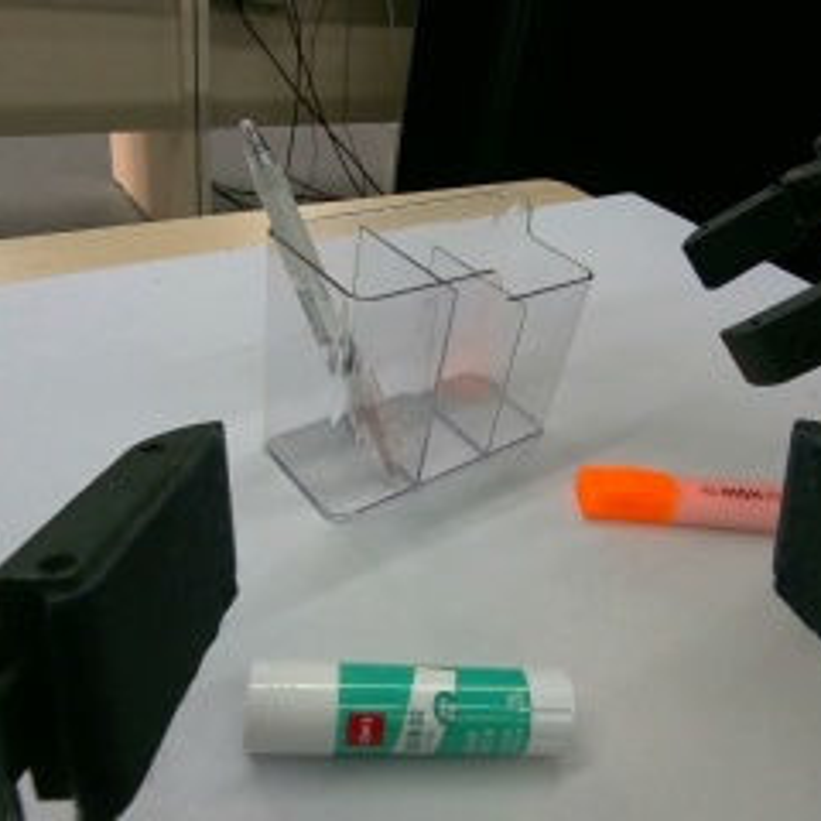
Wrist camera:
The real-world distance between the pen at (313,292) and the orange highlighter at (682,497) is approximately 0.182 meters.
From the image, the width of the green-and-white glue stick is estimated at 0.026 meters.
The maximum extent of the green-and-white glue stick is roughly 0.094 meters.
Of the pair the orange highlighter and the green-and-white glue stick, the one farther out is the orange highlighter.
